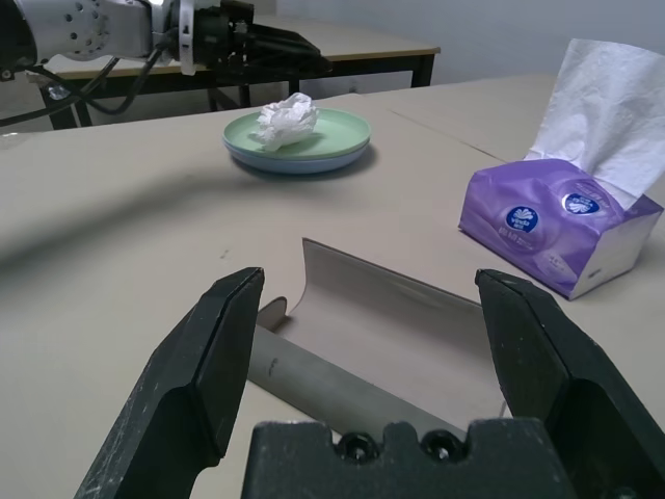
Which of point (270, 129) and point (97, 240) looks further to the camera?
point (270, 129)

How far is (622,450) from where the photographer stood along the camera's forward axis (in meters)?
0.07

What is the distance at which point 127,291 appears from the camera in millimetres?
302

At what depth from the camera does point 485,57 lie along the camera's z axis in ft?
5.17

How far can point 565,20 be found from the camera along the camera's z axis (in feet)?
4.24

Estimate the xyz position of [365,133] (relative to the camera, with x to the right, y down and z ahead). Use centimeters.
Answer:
(5.1, -15.1, 54.3)

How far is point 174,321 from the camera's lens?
0.28 metres

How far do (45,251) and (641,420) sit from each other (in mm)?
394

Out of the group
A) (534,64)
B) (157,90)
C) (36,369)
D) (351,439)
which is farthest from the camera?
(534,64)

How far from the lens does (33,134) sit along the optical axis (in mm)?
563

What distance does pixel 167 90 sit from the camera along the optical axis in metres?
1.04

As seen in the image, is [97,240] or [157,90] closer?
[97,240]

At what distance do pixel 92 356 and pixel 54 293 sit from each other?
3.04 inches

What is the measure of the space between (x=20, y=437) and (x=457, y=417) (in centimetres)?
22.7

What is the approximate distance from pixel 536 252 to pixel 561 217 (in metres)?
0.03

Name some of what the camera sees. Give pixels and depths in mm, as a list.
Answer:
- pale blue plate [295, 165]: 464 mm
- crumpled white tissue [287, 119]: 508 mm

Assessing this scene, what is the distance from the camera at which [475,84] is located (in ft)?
3.12

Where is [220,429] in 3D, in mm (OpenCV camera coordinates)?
(-22, 39, 87)
